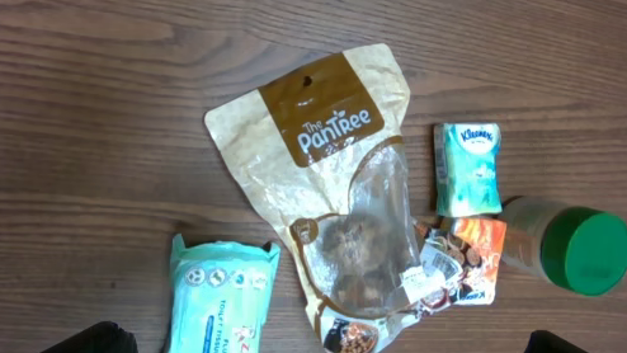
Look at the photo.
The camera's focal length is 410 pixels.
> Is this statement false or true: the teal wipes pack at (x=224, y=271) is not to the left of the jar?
False.
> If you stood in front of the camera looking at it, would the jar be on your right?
No.
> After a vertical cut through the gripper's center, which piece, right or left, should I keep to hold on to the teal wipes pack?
Left.
